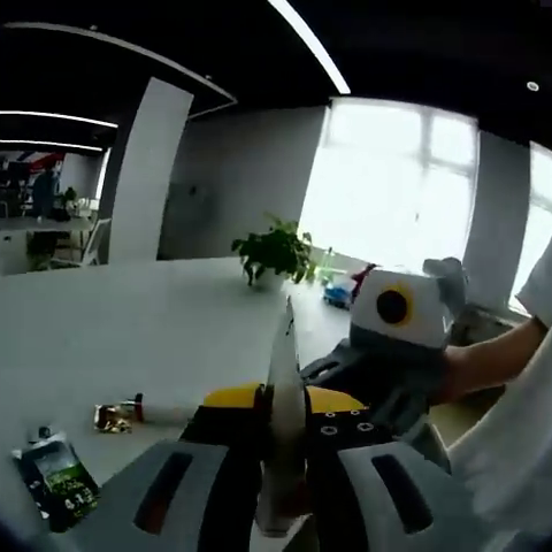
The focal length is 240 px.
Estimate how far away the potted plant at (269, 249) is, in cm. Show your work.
True size ≈ 35.3 cm
Edges: (239, 255), (311, 243)
Size in the image = √((311 - 239)² + (255 - 243)²) = 73 px
Depth = focal length × true size / size in the image = 240 × 35.3 / 73 = 116.1 cm
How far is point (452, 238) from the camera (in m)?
1.952
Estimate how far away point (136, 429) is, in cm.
27.7
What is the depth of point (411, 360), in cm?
14.8
